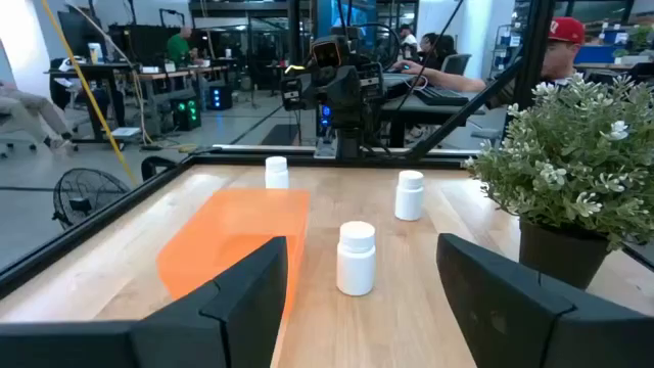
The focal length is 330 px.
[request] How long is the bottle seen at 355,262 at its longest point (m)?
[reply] Approx. 0.078 meters
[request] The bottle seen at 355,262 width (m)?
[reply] Approx. 0.038 meters
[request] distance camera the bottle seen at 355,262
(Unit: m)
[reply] Approx. 0.333 meters
